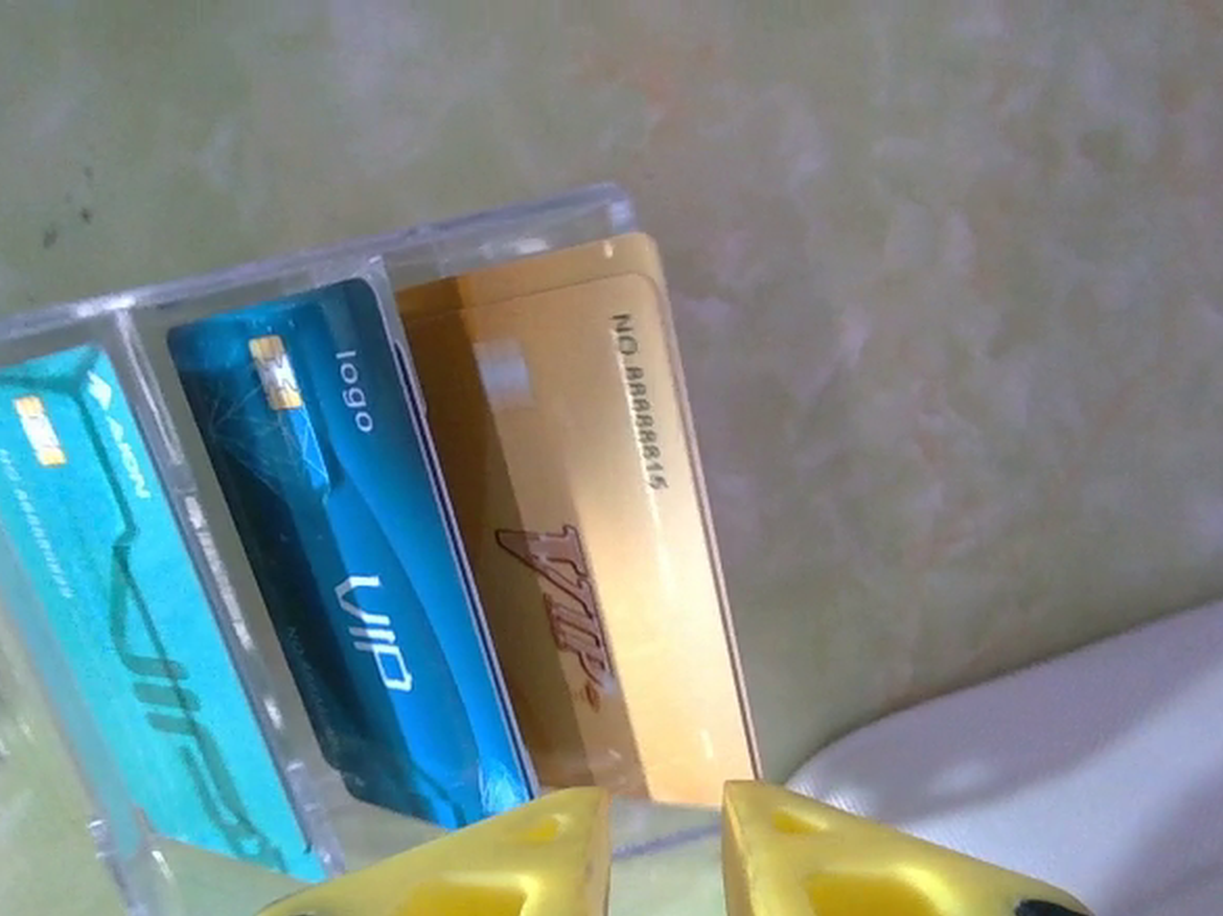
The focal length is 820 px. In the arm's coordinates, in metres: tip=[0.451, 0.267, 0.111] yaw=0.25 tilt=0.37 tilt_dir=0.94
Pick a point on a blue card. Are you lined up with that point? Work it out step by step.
Blue card: at (356, 567)
Going straight down, the gripper lands at: (589, 680)
Error right in the picture ≈ -0.034 m
Error up in the picture ≈ 0.021 m
Picture right, in the arm's axes = (cos(yaw), sin(yaw)) = (cos(0.25), sin(0.25)) = (0.969, 0.247)
Picture up, in the arm's axes = (-sin(yaw), cos(yaw)) = (-0.247, 0.969)
Move = error right × picture right + error up × picture up = -0.034 × (0.969, 0.247) + 0.021 × (-0.247, 0.969) = (-0.038, 0.012) m
Goal = tip + move = (0.451, 0.267) + (-0.038, 0.012) = (0.413, 0.279) m
Length of the move = √((-0.038)² + 0.012²) = 0.040 m
Lined up (within 0.02 m)? 0.040 ≥ 0.02, so no
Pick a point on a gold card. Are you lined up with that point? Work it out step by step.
Gold card: at (586, 544)
Going straight down, the gripper lands at: (589, 680)
Error right in the picture ≈ 0.000 m
Error up in the picture ≈ 0.024 m
Picture right, in the arm's axes = (cos(yaw), sin(yaw)) = (cos(0.25), sin(0.25)) = (0.969, 0.247)
Picture up, in the arm's axes = (-sin(yaw), cos(yaw)) = (-0.247, 0.969)
Move = error right × picture right + error up × picture up = 0.000 × (0.969, 0.247) + 0.024 × (-0.247, 0.969) = (-0.006, 0.023) m
Goal = tip + move = (0.451, 0.267) + (-0.006, 0.023) = (0.445, 0.290) m
Length of the move = √((-0.006)² + 0.023²) = 0.024 m
Lined up (within 0.02 m)? 0.024 ≥ 0.02, so no
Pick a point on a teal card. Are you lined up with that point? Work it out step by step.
Teal card: at (103, 607)
Going straight down, the gripper lands at: (589, 680)
Error right in the picture ≈ -0.077 m
Error up in the picture ≈ 0.013 m
Picture right, in the arm's axes = (cos(yaw), sin(yaw)) = (cos(0.25), sin(0.25)) = (0.969, 0.247)
Picture up, in the arm's axes = (-sin(yaw), cos(yaw)) = (-0.247, 0.969)
Move = error right × picture right + error up × picture up = -0.077 × (0.969, 0.247) + 0.013 × (-0.247, 0.969) = (-0.078, -0.006) m
Goal = tip + move = (0.451, 0.267) + (-0.078, -0.006) = (0.373, 0.261) m
Length of the move = √((-0.078)² + (-0.006)²) = 0.078 m
Lined up (within 0.02 m)? 0.078 ≥ 0.02, so no
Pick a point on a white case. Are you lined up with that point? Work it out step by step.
White case: at (1106, 795)
Going straight down, the gripper lands at: (589, 680)
Error right in the picture ≈ 0.109 m
Error up in the picture ≈ -0.041 m
Picture right, in the arm's axes = (cos(yaw), sin(yaw)) = (cos(0.25), sin(0.25)) = (0.969, 0.247)
Picture up, in the arm's axes = (-sin(yaw), cos(yaw)) = (-0.247, 0.969)
Move = error right × picture right + error up × picture up = 0.109 × (0.969, 0.247) + (-0.041) × (-0.247, 0.969) = (0.116, -0.013) m
Goal = tip + move = (0.451, 0.267) + (0.116, -0.013) = (0.567, 0.254) m
Length of the move = √(0.116² + (-0.013)²) = 0.117 m
Lined up (within 0.02 m)? 0.117 ≥ 0.02, so no
